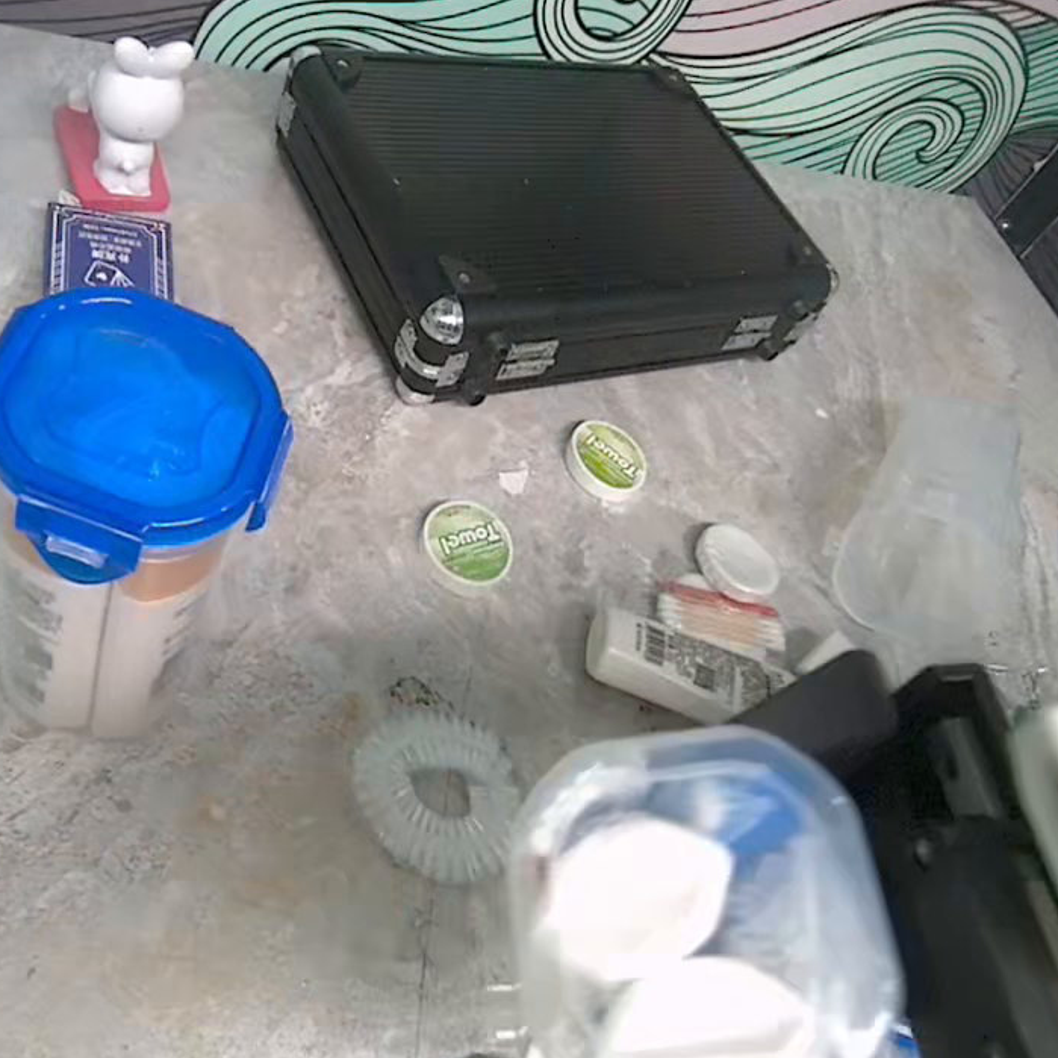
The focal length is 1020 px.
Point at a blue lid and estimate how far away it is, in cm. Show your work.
Pixel: (121, 406)
Edge pixels: (76, 291), (174, 547)
Span in pixels = √((174 − 76)² + (547 − 291)²) = 274 px
Actual span ≈ 8.1 cm
Distance = focal length × actual span / span in pixels = 1020 × 8.1 / 274 = 30.2 cm
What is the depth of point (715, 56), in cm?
72.8
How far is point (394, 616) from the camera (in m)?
0.454
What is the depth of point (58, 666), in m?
0.343
